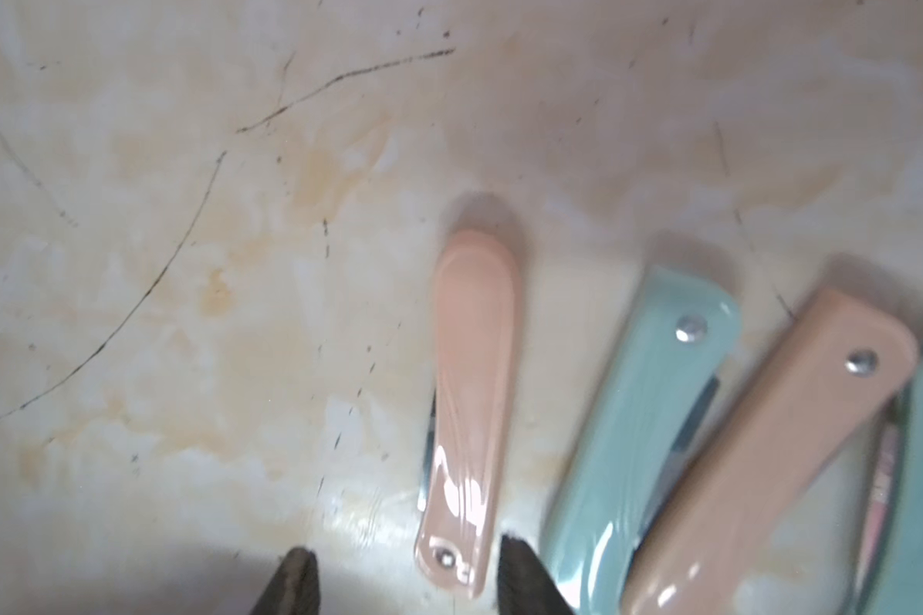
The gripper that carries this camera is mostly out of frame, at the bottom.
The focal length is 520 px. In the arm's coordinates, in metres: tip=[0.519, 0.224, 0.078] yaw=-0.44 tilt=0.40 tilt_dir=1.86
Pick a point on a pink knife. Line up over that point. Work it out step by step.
Pink knife: pixel (471, 393)
Going straight down, the gripper lands at: (465, 445)
Error right in the image ≈ 0.002 m
Error up in the image ≈ 0.015 m
Image right, in the arm's axes = (cos(yaw), sin(yaw)) = (cos(-0.44), sin(-0.44)) = (0.905, -0.426)
Image up, in the arm's axes = (-sin(yaw), cos(yaw)) = (0.426, 0.905)
Move = error right × image right + error up × image up = 0.002 × (0.905, -0.426) + 0.015 × (0.426, 0.905) = (0.008, 0.013) m
New position = tip + move = (0.519, 0.224) + (0.008, 0.013) = (0.527, 0.237) m
Length of the move = √(0.008² + 0.013²) = 0.015 m
Lined up to begin with (within 0.02 m)? 0.015 < 0.02, so yes
